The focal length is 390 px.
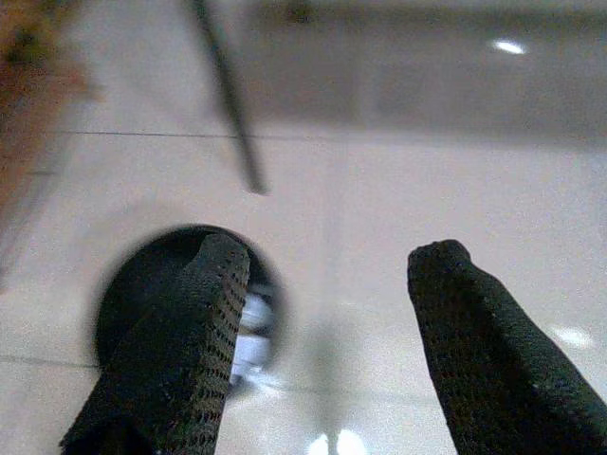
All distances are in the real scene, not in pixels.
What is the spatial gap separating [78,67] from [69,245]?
445 mm

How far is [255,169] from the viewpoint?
31.41 inches

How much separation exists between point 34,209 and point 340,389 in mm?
790

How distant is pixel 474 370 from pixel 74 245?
0.939m

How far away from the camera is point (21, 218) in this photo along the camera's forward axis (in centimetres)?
88.4

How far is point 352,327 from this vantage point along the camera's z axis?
0.729 metres

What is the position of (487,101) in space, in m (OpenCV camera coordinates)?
(0.446, -0.291, 0.931)

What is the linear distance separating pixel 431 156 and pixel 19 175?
0.947 metres

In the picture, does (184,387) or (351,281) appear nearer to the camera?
(184,387)

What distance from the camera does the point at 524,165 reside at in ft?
2.818

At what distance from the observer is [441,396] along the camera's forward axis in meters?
0.084

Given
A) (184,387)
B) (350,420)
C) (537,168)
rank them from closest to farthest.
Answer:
(184,387) < (350,420) < (537,168)

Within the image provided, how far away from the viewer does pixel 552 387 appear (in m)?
0.057

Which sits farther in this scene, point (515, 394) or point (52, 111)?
point (52, 111)

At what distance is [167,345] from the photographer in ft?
0.200

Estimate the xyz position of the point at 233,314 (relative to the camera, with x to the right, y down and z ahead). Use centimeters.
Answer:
(-1.6, 2.1, 8.6)

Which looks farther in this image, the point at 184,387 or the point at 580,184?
the point at 580,184

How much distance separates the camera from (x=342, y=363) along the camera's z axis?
70.4 cm

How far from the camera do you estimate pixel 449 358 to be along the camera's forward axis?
0.263 ft

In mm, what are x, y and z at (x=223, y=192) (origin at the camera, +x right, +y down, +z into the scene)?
(-179, -65, 868)

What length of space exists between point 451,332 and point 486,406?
16mm

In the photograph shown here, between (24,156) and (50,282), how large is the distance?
31.9cm

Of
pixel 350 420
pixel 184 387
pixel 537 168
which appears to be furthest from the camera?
pixel 537 168
